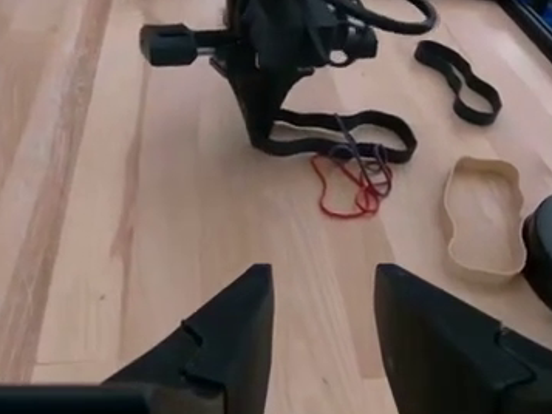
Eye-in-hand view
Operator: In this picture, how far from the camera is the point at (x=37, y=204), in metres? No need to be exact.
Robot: ~0.35 m
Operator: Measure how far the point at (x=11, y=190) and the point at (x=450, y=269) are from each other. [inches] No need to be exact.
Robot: ~13 in
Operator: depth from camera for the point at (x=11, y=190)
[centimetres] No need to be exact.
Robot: ~35 cm
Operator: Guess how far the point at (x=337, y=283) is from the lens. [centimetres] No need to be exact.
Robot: ~34 cm
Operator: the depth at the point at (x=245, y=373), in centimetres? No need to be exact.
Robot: ~7 cm
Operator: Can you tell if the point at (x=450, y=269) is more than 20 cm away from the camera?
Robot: Yes
